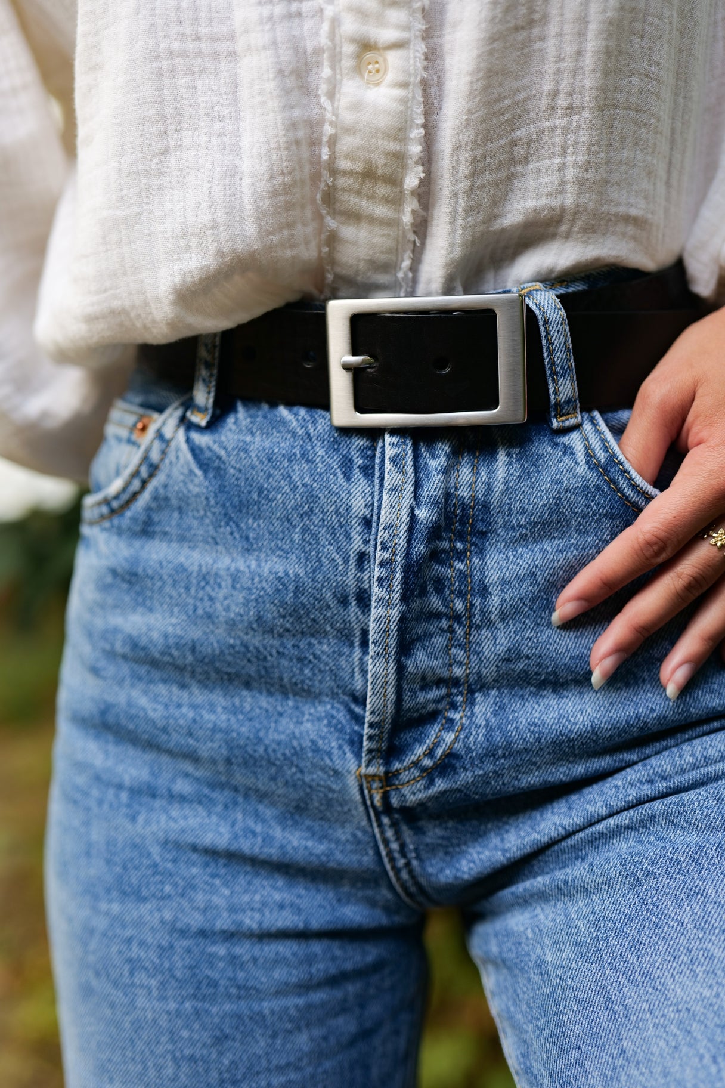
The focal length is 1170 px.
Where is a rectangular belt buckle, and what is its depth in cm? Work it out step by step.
Position in the image: (408, 306)
Edges: (330, 362), (525, 358)
Span in pixels = √((525 - 330)² + (362 - 358)²) = 195 px
Actual span ≈ 8.0 cm
Distance from the camera = focal length × actual span / span in pixels = 1170 × 8.0 / 195 = 48.0 cm
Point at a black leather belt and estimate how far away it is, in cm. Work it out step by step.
Position in the image: (446, 352)
Edges: (146, 365), (702, 314)
Span in pixels = √((702 - 146)² + (365 - 314)²) = 558 px
Actual span ≈ 23.7 cm
Distance from the camera = focal length × actual span / span in pixels = 1170 × 23.7 / 558 = 49.7 cm
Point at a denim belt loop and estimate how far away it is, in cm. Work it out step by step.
Position in the image: (555, 355)
Edges: (539, 283), (571, 429)
Span in pixels = √((571 - 539)² + (429 - 283)²) = 149 px
Actual span ≈ 6.2 cm
Distance from the camera = focal length × actual span / span in pixels = 1170 × 6.2 / 149 = 48.7 cm
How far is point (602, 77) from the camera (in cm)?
46.8
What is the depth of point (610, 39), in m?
0.463
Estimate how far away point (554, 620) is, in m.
0.496
